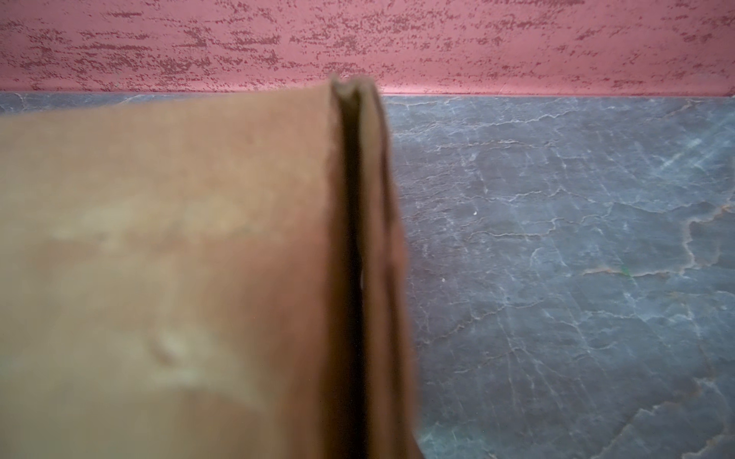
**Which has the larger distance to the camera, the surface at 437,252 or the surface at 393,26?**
Comparing how far the surface at 437,252 and the surface at 393,26 are from the camera, the farther is the surface at 393,26.

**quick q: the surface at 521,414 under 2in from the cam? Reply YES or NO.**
NO

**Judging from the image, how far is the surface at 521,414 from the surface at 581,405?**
Measured point to point, the surface at 521,414 and the surface at 581,405 are 1.4in apart.

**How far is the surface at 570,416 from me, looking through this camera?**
The surface at 570,416 has a depth from the camera of 5.7in.

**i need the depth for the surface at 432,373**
From the viewpoint of this photo, the surface at 432,373 is 6.2in away.

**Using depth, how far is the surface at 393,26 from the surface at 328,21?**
The straight-line distance between the surface at 393,26 and the surface at 328,21 is 2.6in.

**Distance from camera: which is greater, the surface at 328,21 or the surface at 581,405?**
Of the pair the surface at 328,21 and the surface at 581,405, the one farther out is the surface at 328,21.

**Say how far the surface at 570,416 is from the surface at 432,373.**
The surface at 570,416 and the surface at 432,373 are 3.1in apart.

